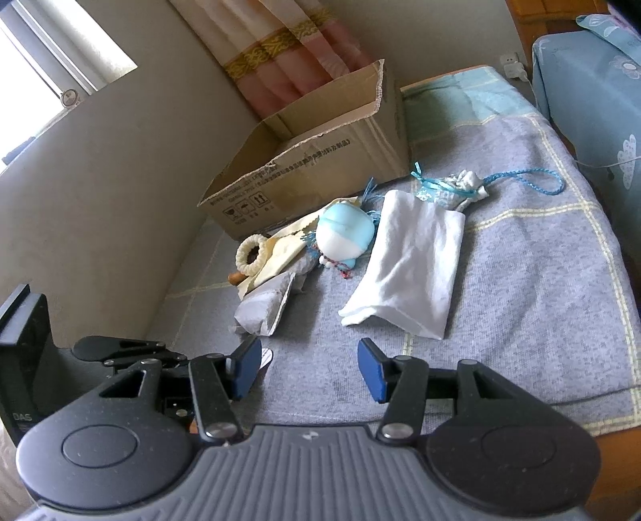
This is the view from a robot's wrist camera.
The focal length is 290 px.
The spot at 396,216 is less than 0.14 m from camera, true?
no
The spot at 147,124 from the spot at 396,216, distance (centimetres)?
about 55.4 cm
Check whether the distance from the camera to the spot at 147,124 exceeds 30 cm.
yes
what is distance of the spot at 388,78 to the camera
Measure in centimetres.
about 32.7 cm
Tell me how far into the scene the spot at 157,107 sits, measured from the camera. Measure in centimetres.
about 51.0 cm
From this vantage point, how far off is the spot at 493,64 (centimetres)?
about 77.7 cm
